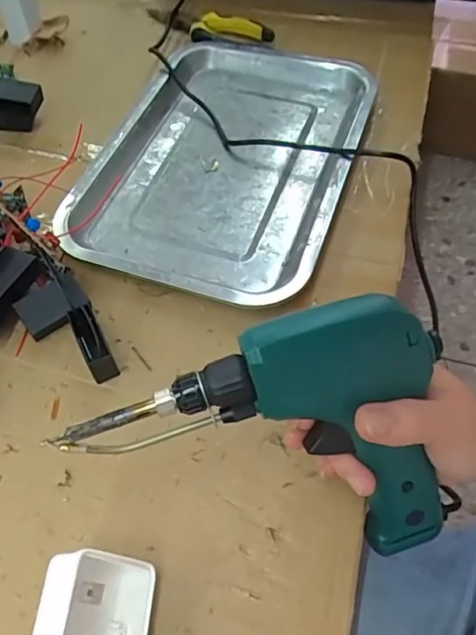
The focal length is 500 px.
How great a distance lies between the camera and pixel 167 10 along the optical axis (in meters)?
0.601

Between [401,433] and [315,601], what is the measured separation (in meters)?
0.109

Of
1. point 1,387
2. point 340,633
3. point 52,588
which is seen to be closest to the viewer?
point 52,588

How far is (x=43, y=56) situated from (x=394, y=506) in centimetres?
58.5

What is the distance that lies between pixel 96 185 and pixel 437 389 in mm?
318

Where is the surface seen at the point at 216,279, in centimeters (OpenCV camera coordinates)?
(-1.7, -2.9, 38.6)

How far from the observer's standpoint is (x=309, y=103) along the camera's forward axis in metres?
0.507

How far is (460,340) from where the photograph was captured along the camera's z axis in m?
1.311

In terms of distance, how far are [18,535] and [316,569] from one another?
17.5cm

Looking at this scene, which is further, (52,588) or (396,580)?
(396,580)

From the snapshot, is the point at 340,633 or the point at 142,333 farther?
the point at 142,333

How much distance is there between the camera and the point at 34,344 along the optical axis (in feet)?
1.169

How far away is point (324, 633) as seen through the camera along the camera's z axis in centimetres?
26.3

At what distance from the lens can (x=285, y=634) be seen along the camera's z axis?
0.263 meters

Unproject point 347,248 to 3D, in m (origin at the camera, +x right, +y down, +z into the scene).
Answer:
(0.086, -0.054, 0.404)

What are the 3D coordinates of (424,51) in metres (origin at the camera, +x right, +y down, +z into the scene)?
(0.219, -0.314, 0.612)

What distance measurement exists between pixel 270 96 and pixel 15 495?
1.406 ft

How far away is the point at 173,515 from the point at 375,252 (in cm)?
24.8

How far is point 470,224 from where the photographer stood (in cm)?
154.6

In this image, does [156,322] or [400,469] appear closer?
[400,469]

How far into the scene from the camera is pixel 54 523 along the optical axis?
0.960ft

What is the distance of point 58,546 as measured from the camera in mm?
287

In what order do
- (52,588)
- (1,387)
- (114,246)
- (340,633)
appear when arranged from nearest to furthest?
(52,588) < (340,633) < (1,387) < (114,246)
